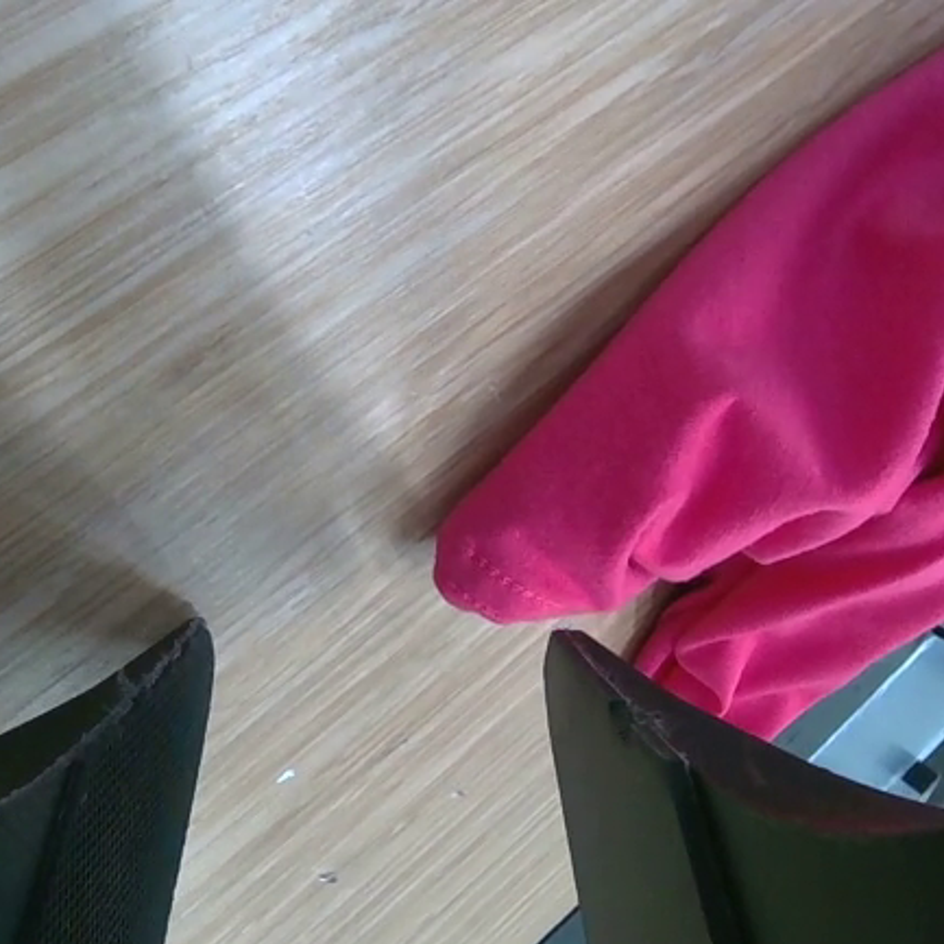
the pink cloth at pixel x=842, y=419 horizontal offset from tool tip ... Right 8 centimetres
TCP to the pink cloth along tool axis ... 3 centimetres
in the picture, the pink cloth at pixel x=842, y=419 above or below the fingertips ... Above
